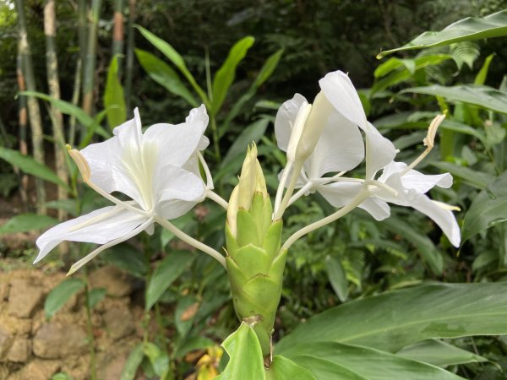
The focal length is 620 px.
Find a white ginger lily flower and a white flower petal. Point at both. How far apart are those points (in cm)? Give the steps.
White ginger lily flower: pixel (137, 178), depth ≈ 32.1 cm
White flower petal: pixel (90, 229), depth ≈ 30.6 cm
Gap across the image ≈ 3.2 cm
Depth gap = 32.1 − 30.6 = 1.5 cm
Distance = √(gap across the image² + depth gap²) = √(3.2² + 1.5²) = 3.5 cm
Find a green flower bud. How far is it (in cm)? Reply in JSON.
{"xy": [254, 252], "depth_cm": 30.4}
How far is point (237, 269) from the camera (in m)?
0.31
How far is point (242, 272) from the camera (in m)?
0.31
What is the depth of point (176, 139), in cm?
30.2
